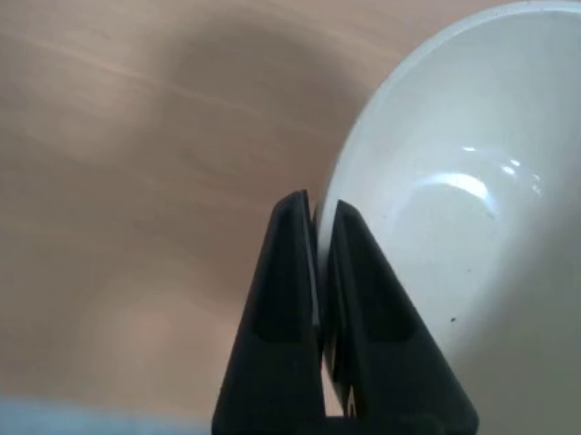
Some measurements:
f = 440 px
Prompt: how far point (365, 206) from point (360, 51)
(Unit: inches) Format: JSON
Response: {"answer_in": 5.4}

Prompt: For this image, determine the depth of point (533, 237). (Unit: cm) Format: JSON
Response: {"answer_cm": 15.9}

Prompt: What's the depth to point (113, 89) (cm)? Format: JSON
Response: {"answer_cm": 17.7}

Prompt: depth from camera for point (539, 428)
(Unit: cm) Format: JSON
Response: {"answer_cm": 13.8}

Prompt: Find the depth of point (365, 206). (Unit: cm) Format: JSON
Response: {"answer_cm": 14.4}

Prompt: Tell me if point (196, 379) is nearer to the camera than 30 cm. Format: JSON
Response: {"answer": true}

